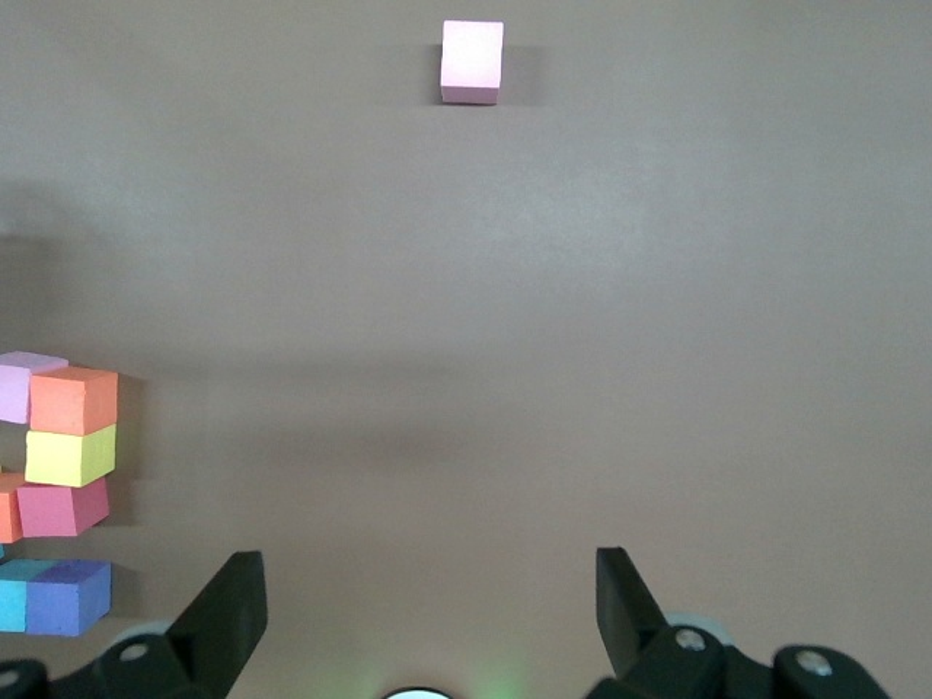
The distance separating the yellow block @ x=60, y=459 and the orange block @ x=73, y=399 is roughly 2.8 inches.
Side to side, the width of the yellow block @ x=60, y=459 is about 2.2 inches.
